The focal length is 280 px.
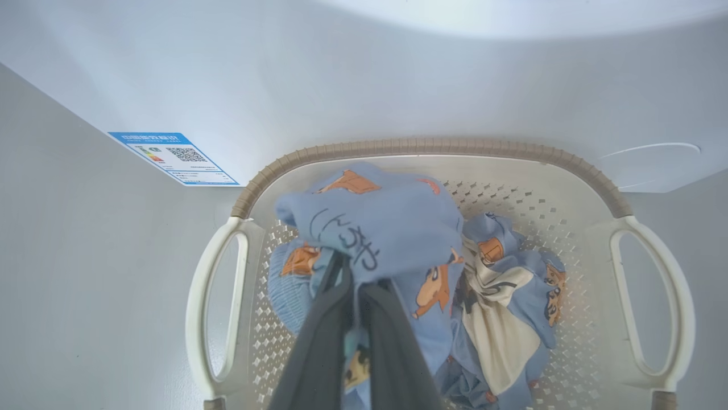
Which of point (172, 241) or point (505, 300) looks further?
point (172, 241)

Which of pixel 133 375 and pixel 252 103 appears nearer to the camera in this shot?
pixel 252 103

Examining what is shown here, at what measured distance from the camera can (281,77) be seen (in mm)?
168

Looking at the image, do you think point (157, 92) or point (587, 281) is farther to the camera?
point (587, 281)

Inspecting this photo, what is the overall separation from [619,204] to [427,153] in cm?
14.4

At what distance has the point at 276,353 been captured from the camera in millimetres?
242

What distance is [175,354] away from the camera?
31.0 centimetres

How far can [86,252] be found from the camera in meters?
0.339

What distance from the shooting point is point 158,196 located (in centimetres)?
36.3

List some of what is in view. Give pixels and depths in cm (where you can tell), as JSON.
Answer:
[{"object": "light-blue printed garment", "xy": [387, 228]}, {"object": "clothes", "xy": [512, 296], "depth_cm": 22.5}, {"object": "cream basket", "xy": [427, 146], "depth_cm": 22.1}, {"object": "white washing machine", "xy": [398, 85], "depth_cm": 17.3}, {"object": "blue label sticker", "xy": [174, 158], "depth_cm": 26.5}]

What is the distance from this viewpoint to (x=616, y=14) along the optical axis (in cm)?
12.4

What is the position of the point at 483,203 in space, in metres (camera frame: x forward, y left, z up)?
(0.271, -0.119, -0.005)

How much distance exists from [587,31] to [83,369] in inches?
21.47

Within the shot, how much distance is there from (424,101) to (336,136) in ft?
0.247

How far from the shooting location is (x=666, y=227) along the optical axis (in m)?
0.333

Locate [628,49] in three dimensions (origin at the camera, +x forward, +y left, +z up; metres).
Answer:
(0.141, -0.142, 0.079)

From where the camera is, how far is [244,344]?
7.64 inches

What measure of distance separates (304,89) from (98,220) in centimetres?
36.4
